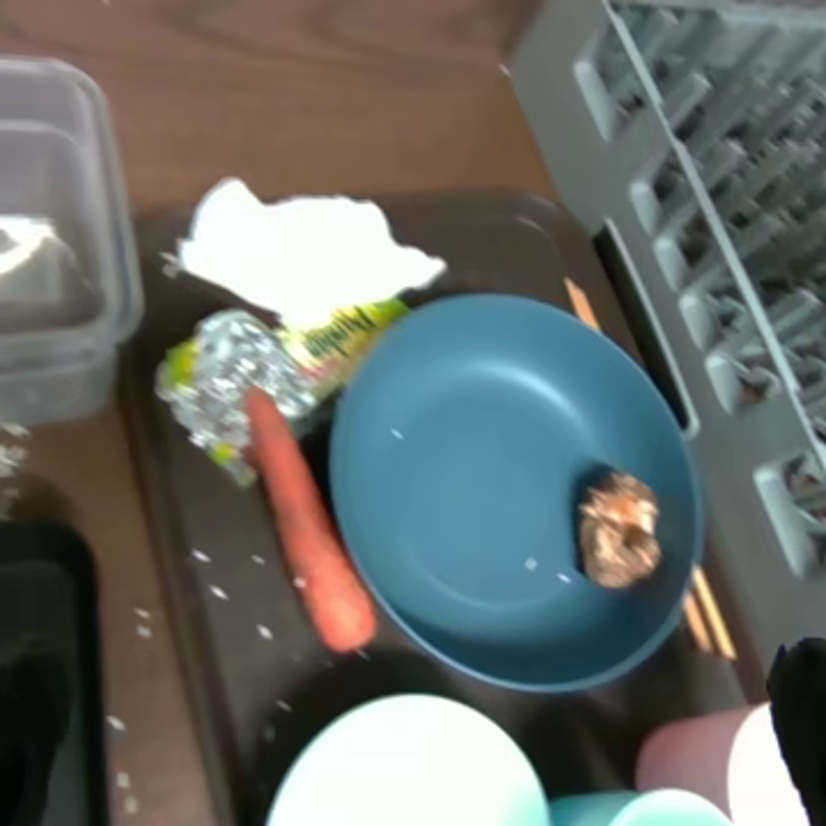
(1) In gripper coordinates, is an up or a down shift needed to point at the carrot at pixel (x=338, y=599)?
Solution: down
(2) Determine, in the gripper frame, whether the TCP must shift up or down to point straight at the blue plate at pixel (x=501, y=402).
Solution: down
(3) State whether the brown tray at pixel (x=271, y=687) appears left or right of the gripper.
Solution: left
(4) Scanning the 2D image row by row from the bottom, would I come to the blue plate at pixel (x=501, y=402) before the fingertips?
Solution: no
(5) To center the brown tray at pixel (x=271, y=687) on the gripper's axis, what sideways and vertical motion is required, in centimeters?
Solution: left by 7.0 centimeters; down by 18.6 centimeters
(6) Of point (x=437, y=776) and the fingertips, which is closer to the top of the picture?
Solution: the fingertips
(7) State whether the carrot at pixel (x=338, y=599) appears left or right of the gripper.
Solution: left
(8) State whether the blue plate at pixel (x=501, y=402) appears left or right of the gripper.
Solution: right
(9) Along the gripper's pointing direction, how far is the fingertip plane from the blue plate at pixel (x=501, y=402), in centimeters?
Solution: about 31.9 centimeters
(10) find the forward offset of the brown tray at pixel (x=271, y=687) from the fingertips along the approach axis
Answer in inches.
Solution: about 6.9 inches
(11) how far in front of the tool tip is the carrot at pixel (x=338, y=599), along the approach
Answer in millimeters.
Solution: about 190 millimeters
